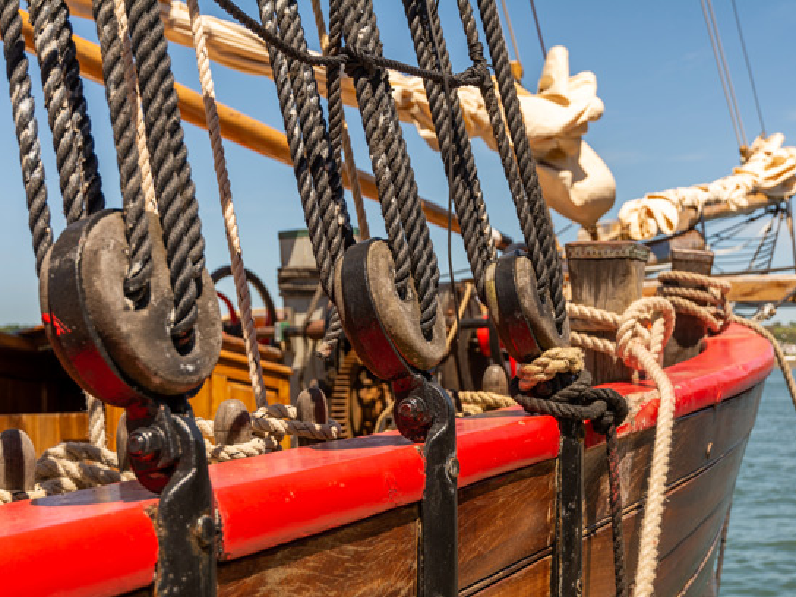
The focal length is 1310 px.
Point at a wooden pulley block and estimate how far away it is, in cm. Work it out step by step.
Position in the image: (119, 325)
Endpoints: (57, 240), (186, 392)
Apparent size = √((186 − 57)² + (392 − 240)²) = 199 px
True size ≈ 22.0 cm
Distance = focal length × true size / apparent size = 1310 × 22.0 / 199 = 144.8 cm
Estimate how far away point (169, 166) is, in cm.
151.3
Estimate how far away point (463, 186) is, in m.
2.009
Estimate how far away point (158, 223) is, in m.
1.513
